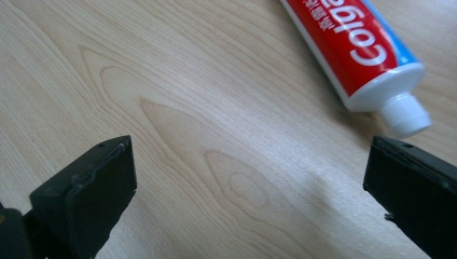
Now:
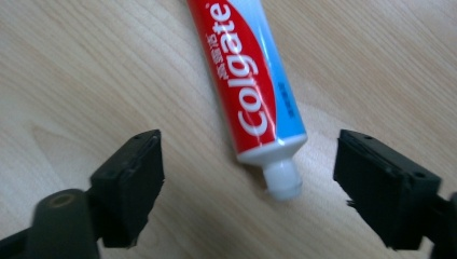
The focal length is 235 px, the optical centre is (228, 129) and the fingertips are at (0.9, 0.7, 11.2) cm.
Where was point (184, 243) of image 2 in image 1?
[297, 203]
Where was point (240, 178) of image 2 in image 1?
[345, 135]
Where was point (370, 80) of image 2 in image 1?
out of view
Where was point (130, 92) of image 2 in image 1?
[228, 66]
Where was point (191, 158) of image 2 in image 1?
[292, 118]
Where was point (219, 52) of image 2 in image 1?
[320, 9]
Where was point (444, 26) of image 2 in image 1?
out of view
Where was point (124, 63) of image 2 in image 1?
[220, 43]
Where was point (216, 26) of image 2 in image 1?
out of view
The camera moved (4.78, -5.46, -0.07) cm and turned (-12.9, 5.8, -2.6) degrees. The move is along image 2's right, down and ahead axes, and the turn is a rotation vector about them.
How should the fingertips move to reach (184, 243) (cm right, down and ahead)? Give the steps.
Match in image 1: (297, 203)
Lens distortion: small
Corrected for the turn = (297, 203) rotated by (12.9, -5.8, 2.6) degrees = (267, 149)
Shift in y = 149 - 243 = -94 px
Pixels from centre = 149 - 129 = 20 px
Depth = (focal length · move down - pixels from centre · move ahead) / shift = (235 · (-5.46) - 20 · (-0.07)) / (-94) = (-1283.1 - (-1.4)) / (-94) = -1281.7 / (-94) = 13.6 cm
Right of the camera = (x - centre x) · depth / focal length = (184 - 228) · 13.6 / 235 = -2.5 cm
Down from the camera = (y - centre y) · depth / focal length = (243 - 129) · 13.6 / 235 = 6.6 cm
From the fingertips = (right, down, depth) - fingertips = (-2.5, 6.6, 13.6) - (0.9, 0.7, 11.2) = (-3.4, 5.9, 2.4) cm
Between the fingers? no
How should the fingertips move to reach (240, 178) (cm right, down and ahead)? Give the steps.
Match in image 1: (345, 135)
Lens distortion: small
Corrected for the turn = (345, 135) rotated by (12.9, -5.8, 2.6) degrees = (319, 87)
Shift in y = 87 - 178 = -91 px
Pixels from centre = 87 - 129 = -42 px
Depth = (focal length · move down - pixels from centre · move ahead) / shift = (235 · (-5.46) - (-42) · (-0.07)) / (-91) = (-1283.1 - 2.94) / (-91) = -1286.04 / (-91) = 14.1 cm
Right of the camera = (x - centre x) · depth / focal length = (240 - 228) · 14.1 / 235 = 0.7 cm
Down from the camera = (y - centre y) · depth / focal length = (178 - 129) · 14.1 / 235 = 2.9 cm
From the fingertips = (right, down, depth) - fingertips = (0.7, 2.9, 14.1) - (0.9, 0.7, 11.2) = (-0.2, 2.2, 2.9) cm
Between the fingers? no
